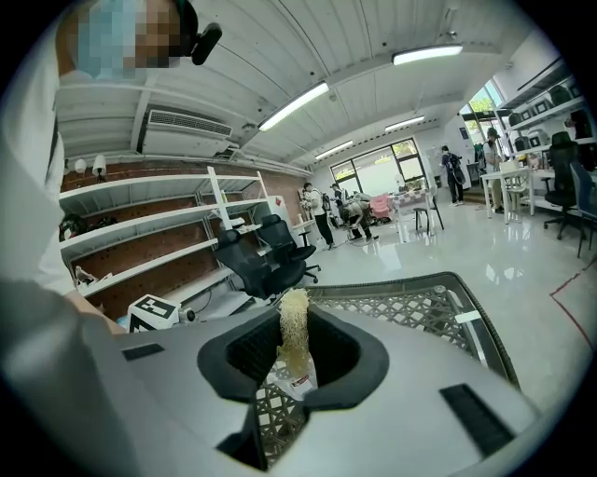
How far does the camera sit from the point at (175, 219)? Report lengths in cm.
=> 136.7 cm
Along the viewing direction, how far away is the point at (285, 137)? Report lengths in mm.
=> 2958 mm
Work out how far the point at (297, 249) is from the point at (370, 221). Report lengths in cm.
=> 299.2 cm
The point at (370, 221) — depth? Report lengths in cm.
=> 404.6 cm
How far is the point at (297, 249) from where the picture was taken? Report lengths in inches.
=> 87.5 in
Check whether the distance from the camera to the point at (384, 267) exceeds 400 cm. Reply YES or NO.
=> NO
